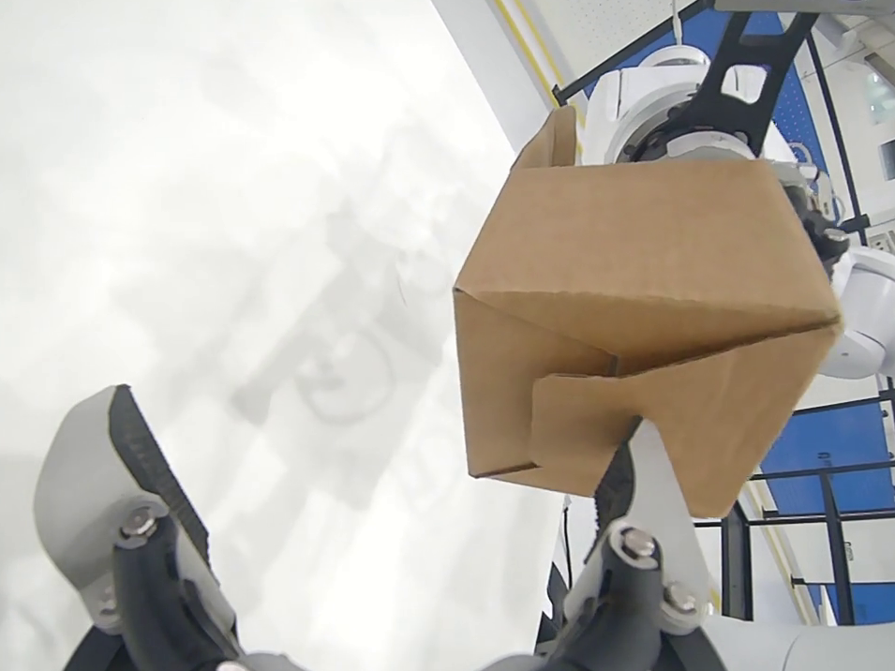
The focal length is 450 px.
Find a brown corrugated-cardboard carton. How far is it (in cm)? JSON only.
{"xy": [672, 293], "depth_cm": 9.5}
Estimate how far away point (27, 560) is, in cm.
16.3
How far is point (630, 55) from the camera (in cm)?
223.6
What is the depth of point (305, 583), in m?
0.247
